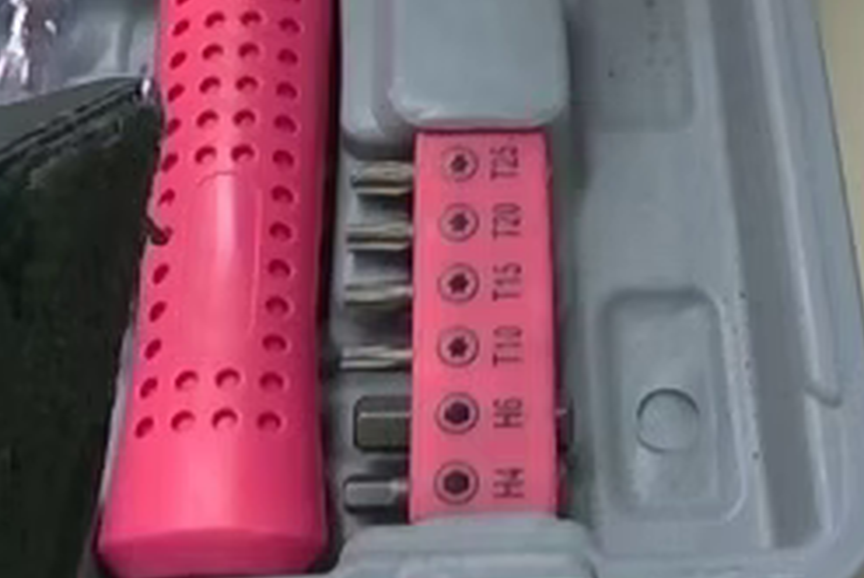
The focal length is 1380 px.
[request] the bit strip, width
Report lengths in meters.
[reply] 0.016 m
[request] From this vantage point, how far off is the pink-handled hammer, in meters?
[reply] 0.156 m
[request] For this image, determine the depth of the bit strip. Report lengths in meters.
[reply] 0.154 m
